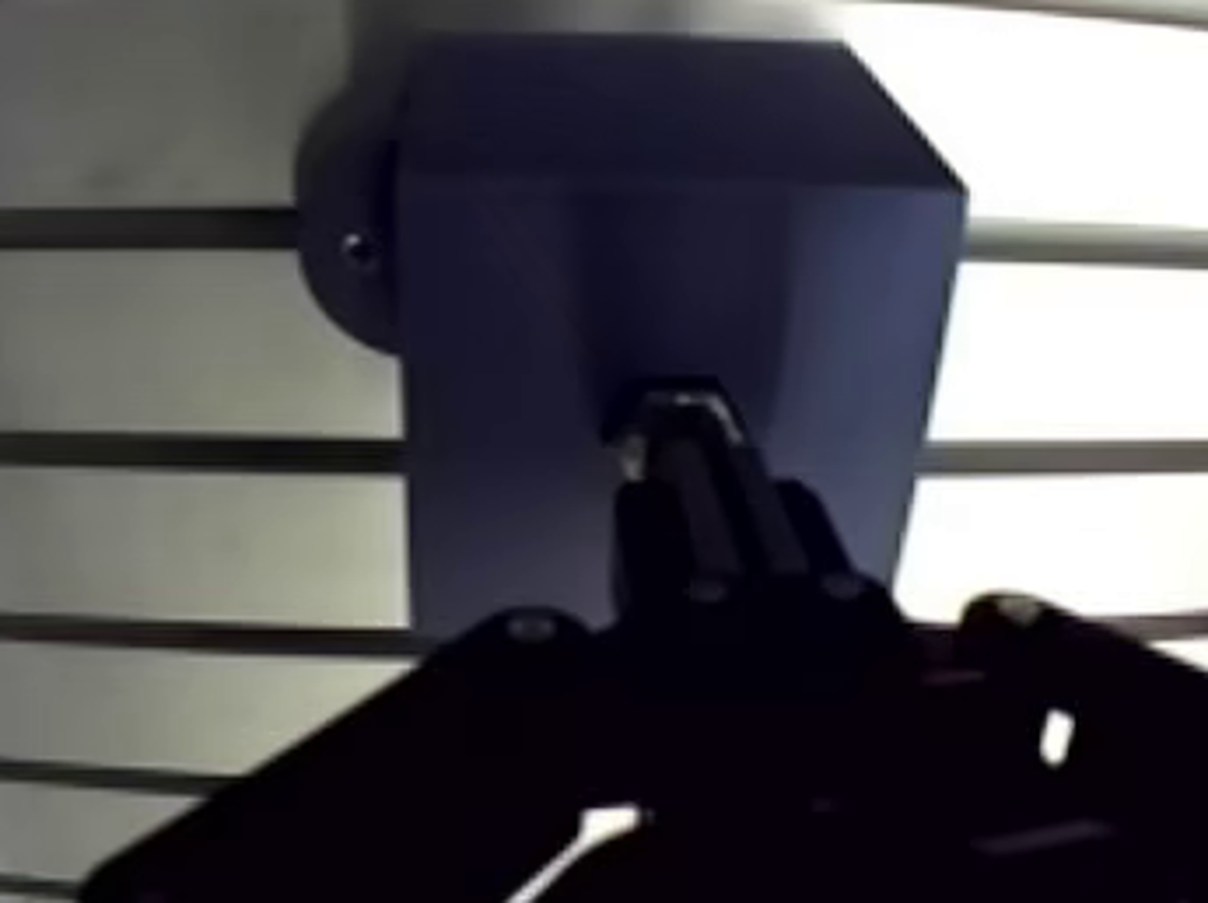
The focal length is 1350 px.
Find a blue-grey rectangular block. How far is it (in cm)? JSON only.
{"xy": [681, 201], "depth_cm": 16.8}
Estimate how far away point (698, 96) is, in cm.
19.5
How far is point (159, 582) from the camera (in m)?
0.288
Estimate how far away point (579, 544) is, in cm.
19.2
